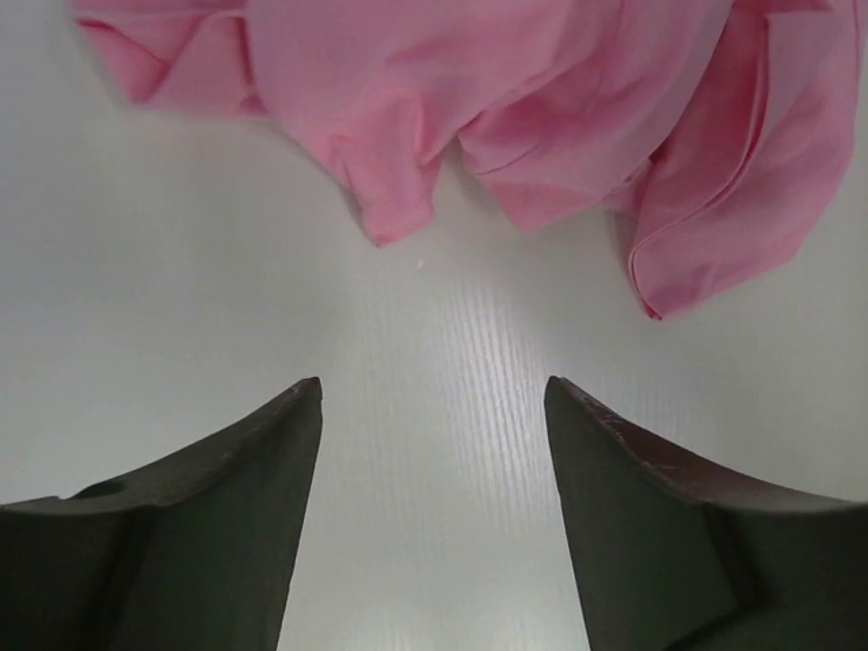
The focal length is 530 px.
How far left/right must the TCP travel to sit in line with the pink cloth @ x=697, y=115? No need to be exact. right by 13 centimeters
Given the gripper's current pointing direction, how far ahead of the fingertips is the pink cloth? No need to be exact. 17 centimeters
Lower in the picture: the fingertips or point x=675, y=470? point x=675, y=470
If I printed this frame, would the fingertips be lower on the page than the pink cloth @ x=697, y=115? yes
